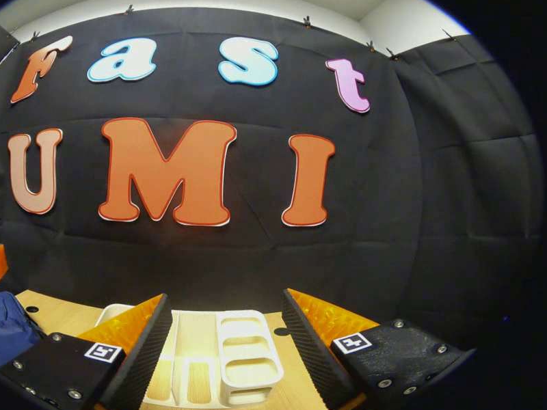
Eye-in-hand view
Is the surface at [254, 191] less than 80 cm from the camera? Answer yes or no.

Yes.

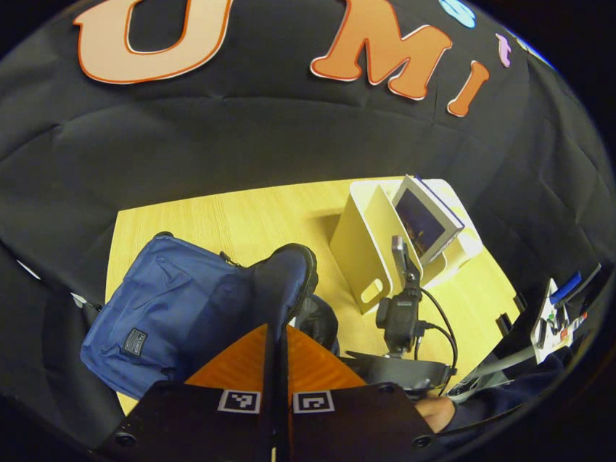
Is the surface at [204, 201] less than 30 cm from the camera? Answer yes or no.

No.

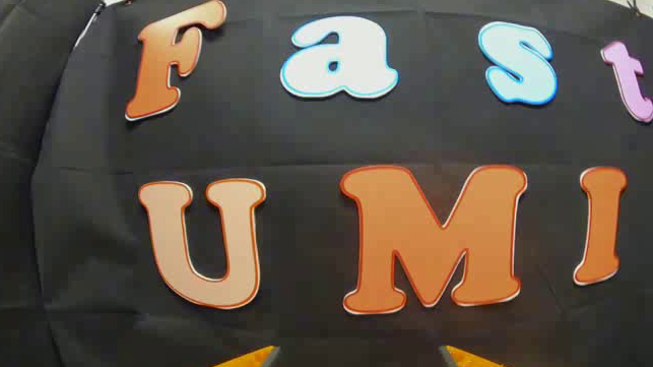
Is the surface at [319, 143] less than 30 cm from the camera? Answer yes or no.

No.

